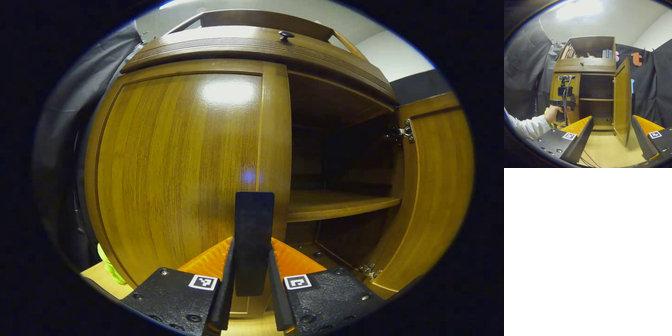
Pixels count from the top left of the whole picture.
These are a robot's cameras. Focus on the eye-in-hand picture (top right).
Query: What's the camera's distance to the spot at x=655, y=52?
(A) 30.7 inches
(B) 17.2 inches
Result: A
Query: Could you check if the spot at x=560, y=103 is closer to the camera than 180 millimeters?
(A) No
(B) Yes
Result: A
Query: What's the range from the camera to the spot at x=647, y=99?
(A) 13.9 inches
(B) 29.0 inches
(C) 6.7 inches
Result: B
